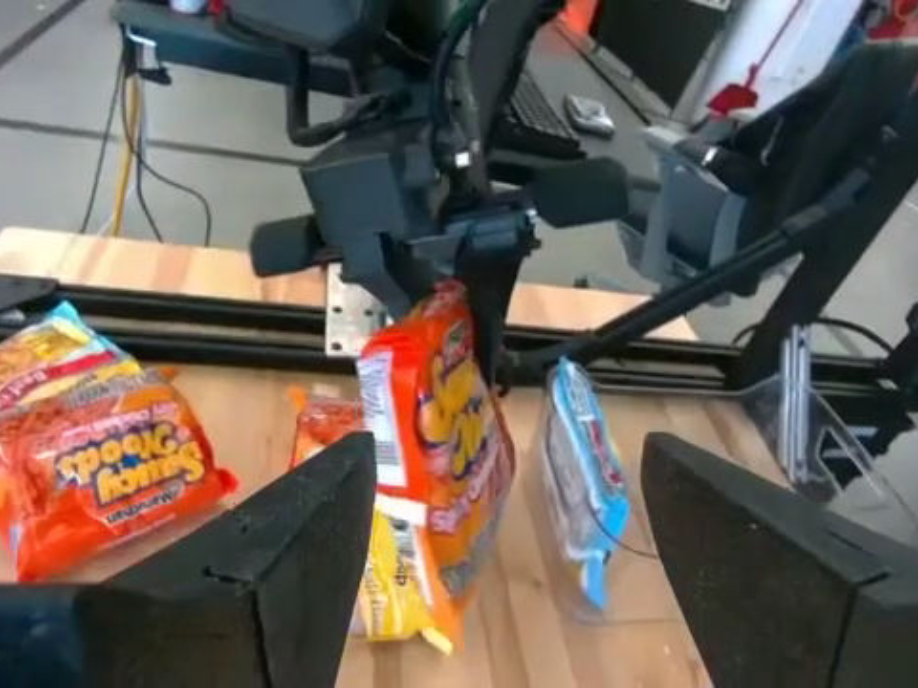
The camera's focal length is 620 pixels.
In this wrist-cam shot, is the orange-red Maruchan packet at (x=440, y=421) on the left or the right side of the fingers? Left.
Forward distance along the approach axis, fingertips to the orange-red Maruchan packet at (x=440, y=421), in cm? 10.9 cm.
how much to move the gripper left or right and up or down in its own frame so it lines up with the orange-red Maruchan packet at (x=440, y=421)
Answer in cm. Left by 1.6 cm, then down by 4.7 cm.
